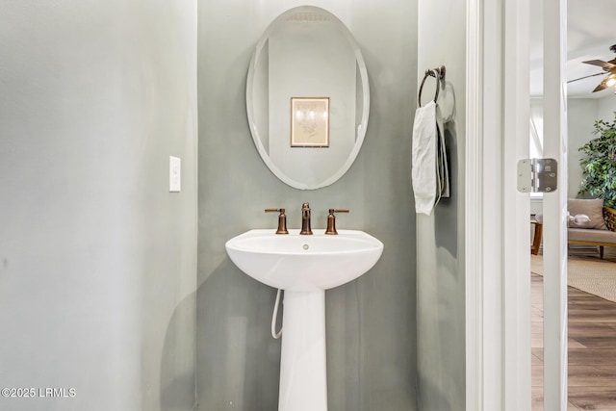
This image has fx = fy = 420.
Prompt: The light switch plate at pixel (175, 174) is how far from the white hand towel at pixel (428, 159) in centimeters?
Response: ~86 cm

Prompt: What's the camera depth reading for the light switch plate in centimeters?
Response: ~147 cm

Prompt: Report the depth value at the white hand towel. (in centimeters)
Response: ~140 cm

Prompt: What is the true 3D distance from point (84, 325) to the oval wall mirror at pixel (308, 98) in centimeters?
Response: ~115 cm

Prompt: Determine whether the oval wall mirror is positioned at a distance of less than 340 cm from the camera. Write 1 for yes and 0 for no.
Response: 1

